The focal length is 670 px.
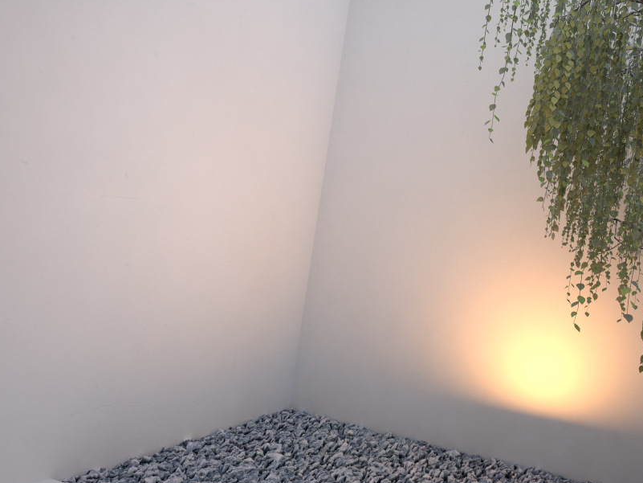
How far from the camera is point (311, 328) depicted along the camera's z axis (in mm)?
4245

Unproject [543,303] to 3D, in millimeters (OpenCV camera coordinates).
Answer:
(1148, 327, 3442)

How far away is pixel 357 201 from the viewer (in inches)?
161

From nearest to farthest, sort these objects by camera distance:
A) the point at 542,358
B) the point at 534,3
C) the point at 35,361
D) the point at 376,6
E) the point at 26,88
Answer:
the point at 534,3
the point at 26,88
the point at 35,361
the point at 542,358
the point at 376,6

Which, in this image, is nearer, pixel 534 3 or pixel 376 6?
pixel 534 3

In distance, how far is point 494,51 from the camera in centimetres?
366

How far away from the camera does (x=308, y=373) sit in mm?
4243

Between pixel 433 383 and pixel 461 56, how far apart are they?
1.84 metres

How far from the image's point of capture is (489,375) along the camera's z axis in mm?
3598

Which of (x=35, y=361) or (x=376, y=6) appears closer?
(x=35, y=361)

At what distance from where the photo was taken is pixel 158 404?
137 inches

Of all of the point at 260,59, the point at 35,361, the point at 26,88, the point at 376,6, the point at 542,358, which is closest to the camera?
the point at 26,88

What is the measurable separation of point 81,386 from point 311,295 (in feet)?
4.70

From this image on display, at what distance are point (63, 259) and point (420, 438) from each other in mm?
1985

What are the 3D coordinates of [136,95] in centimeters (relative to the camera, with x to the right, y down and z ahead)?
(-71, -59, 313)

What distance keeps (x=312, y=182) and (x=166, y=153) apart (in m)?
1.05

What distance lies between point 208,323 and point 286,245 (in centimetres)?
65

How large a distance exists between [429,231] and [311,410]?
1.29 meters

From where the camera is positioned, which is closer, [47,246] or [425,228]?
[47,246]

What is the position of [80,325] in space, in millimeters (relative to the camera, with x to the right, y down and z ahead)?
(-894, 338, 3092)

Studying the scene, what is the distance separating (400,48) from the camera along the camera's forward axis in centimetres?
398

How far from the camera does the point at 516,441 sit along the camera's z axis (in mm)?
3495

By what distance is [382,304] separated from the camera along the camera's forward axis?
3984 mm
